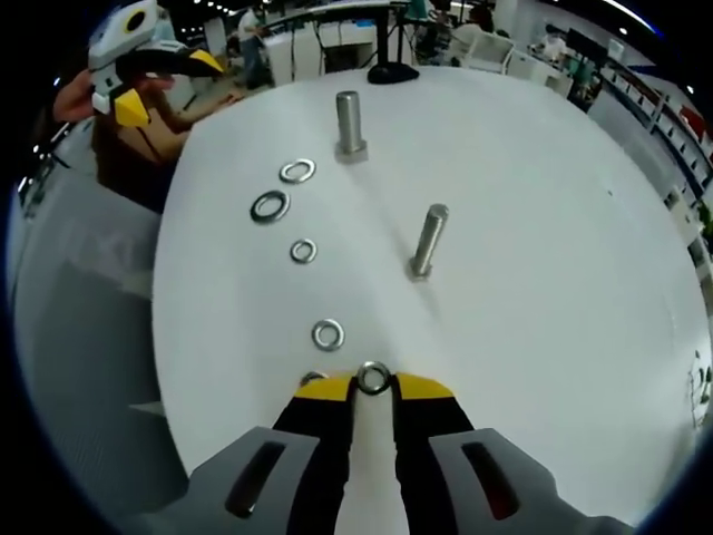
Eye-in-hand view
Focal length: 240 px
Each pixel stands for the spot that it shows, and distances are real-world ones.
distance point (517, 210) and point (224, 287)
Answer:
About 9.9 inches apart.
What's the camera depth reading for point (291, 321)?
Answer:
Somewhere near 5.5 inches.
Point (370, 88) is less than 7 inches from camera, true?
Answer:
No
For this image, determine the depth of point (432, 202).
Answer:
7.0 inches.
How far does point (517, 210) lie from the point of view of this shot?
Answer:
That's 6.9 inches.
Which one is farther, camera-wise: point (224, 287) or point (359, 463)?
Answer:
Point (224, 287) is the farther one.
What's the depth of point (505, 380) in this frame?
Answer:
The camera is 4.6 inches from point (505, 380).
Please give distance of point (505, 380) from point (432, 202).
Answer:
Around 5.6 inches, point to point.
